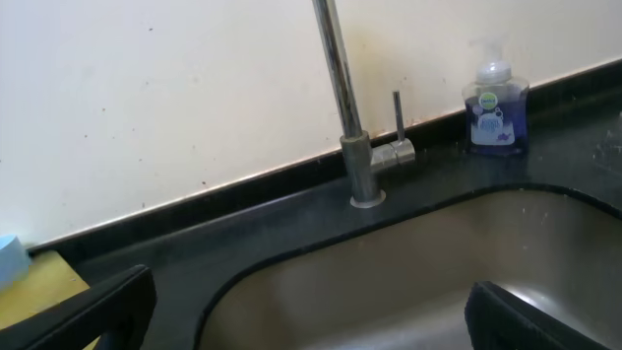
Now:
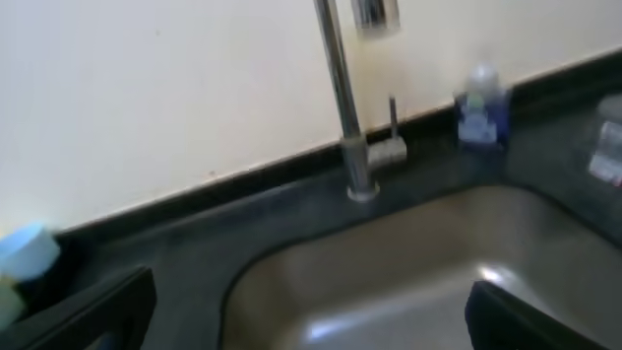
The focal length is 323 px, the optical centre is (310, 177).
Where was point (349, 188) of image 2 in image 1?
[352, 197]
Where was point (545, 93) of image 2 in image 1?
[564, 98]
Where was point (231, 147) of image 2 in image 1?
[226, 154]
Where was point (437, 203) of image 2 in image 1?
[451, 210]
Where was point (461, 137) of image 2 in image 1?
[474, 140]
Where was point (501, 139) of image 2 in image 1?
[519, 142]
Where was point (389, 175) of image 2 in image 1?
[396, 184]
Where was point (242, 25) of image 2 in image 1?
[238, 24]
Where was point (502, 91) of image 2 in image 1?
[517, 87]
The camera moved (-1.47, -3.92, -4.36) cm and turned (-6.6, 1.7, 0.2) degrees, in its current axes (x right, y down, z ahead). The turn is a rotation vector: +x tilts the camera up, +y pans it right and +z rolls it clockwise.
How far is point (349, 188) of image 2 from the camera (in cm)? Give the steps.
Same point in image 1: (352, 197)
Lens distortion: small
With the camera's turn undone = (352, 197) rotated by (6.6, -1.7, -0.2) degrees = (342, 160)
Shift in y = 160 - 188 = -28 px
Pixels from centre = 160 - 177 = -17 px
Depth = (focal length · move down - pixels from centre · move ahead) / shift = (323 · (-3.92) - (-17) · (-4.36)) / (-28) = (-1266.16 - 74.12) / (-28) = -1340.28 / (-28) = 47.9 cm
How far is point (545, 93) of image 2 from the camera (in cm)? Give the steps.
Same point in image 1: (564, 98)
Lens distortion: small
With the camera's turn undone = (564, 98) rotated by (6.6, -1.7, -0.2) degrees = (557, 59)
Shift in y = 59 - 93 = -34 px
Pixels from centre = 59 - 177 = -118 px
Depth = (focal length · move down - pixels from centre · move ahead) / shift = (323 · (-3.92) - (-118) · (-4.36)) / (-34) = (-1266.16 - 514.48) / (-34) = -1780.64 / (-34) = 52.4 cm
